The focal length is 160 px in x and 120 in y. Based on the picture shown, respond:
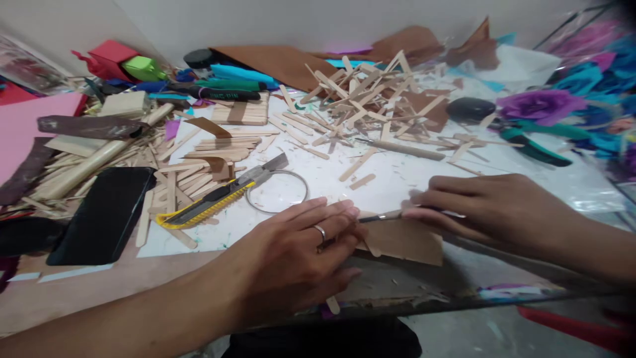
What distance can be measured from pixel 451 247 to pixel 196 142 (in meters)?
0.396

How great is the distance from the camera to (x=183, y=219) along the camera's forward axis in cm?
19.2

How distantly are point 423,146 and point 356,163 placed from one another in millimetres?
113

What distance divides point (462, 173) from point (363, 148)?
14.3 cm

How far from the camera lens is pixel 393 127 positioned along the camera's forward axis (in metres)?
0.266

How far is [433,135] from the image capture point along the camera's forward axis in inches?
10.05

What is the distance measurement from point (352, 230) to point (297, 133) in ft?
0.686

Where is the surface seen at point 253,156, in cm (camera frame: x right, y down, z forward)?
(-8.9, -5.1, 24.3)

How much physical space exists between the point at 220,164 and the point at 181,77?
31.8 centimetres

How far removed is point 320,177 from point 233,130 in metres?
0.184

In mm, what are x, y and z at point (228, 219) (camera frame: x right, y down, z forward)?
(-105, 64, 201)

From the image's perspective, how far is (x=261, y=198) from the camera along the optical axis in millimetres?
212

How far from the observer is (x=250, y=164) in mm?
238

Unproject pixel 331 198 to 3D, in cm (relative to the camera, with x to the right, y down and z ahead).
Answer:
(2.7, 3.0, 21.0)

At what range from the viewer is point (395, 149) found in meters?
0.234

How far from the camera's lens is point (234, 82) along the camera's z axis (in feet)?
0.942

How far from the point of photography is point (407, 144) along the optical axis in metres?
0.248

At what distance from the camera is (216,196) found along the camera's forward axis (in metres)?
0.196
